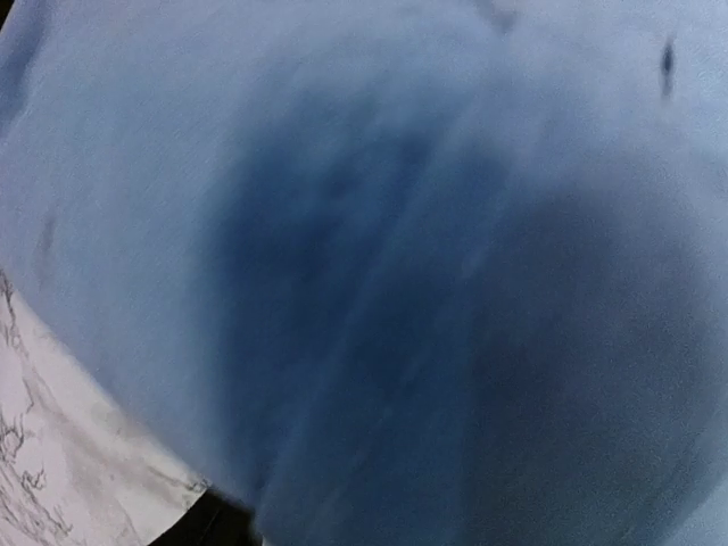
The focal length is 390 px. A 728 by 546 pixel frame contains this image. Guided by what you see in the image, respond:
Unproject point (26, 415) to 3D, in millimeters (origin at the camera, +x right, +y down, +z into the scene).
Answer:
(-171, 76, 144)

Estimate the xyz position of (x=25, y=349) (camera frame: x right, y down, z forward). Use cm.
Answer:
(-16.9, 4.1, 14.9)

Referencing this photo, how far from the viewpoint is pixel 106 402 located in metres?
0.129

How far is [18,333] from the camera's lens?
0.153m

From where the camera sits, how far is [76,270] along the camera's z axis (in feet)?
0.464

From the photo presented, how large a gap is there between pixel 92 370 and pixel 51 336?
3.7 centimetres

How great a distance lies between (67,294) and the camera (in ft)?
0.465

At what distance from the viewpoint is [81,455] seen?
13.0 cm

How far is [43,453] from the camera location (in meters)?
0.138

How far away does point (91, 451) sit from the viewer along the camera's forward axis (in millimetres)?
129

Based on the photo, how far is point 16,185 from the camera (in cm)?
15.9

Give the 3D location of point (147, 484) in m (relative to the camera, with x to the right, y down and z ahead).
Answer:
(-0.079, 0.081, 0.119)

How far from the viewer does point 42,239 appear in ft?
0.494

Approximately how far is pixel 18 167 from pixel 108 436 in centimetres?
15.8
